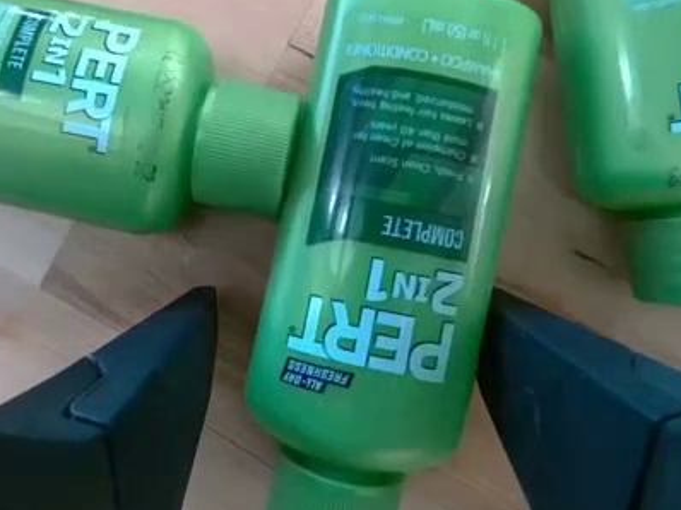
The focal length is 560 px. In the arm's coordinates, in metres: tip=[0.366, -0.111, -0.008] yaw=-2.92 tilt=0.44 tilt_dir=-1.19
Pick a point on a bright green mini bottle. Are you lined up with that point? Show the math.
Bright green mini bottle: at (396, 209)
Where the gripper would land: (352, 301)
Offset right in the picture ≈ 0.007 m
Offset up in the picture ≈ 0.017 m
Picture right, in the arm's axes = (cos(yaw), sin(yaw)) = (cos(-2.92), sin(-2.92)) = (-0.976, -0.220)
Picture up, in the arm's axes = (-sin(yaw), cos(yaw)) = (0.220, -0.976)
Move = offset right × picture right + offset up × picture up = 0.007 × (-0.976, -0.220) + 0.017 × (0.220, -0.976) = (-0.003, -0.018) m
New position = tip + move = (0.366, -0.111) + (-0.003, -0.018) = (0.363, -0.129) m
Length of the move = √((-0.003)² + (-0.018)²) = 0.018 m
Lined up (within 0.02 m)? 0.018 < 0.02, so yes
